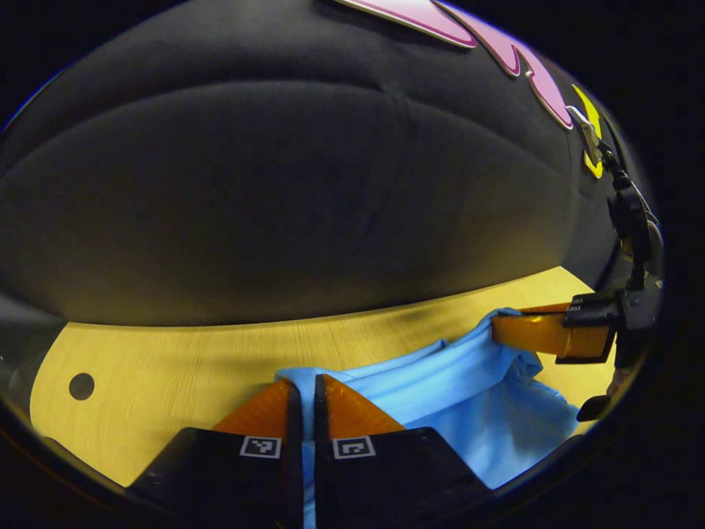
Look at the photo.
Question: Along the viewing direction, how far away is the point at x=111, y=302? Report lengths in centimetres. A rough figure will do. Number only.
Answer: 14

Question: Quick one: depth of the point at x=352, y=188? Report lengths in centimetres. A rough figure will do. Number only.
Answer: 14

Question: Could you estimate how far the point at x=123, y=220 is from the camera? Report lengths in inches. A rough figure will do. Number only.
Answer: 4

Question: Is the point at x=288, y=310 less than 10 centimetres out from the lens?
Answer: no

